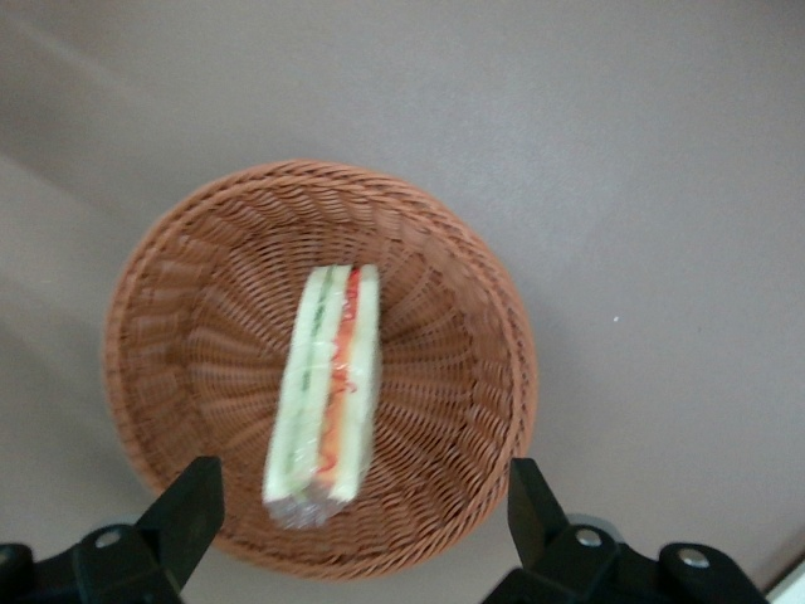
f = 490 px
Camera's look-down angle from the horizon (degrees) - 78 deg
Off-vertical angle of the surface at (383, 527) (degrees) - 35 deg
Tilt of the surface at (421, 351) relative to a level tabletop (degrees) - 10 deg
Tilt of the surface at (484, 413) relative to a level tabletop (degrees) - 65 deg
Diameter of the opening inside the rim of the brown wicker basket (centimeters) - 27 centimetres
